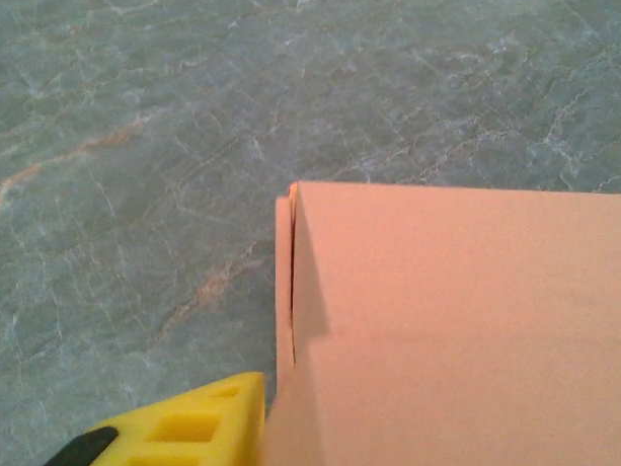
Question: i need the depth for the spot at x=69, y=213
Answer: 18.4 centimetres

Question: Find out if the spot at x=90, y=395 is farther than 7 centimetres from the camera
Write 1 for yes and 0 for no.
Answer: 1

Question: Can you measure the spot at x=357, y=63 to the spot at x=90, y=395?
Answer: 22.6 centimetres

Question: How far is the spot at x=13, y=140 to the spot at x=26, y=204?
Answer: 4.1 centimetres

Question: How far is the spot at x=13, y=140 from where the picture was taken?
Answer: 19.9 centimetres

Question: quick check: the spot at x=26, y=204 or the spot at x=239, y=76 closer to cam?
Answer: the spot at x=26, y=204

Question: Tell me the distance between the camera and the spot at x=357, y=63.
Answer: 24.9 centimetres

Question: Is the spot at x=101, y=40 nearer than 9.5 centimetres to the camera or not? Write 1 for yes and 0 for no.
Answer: 0

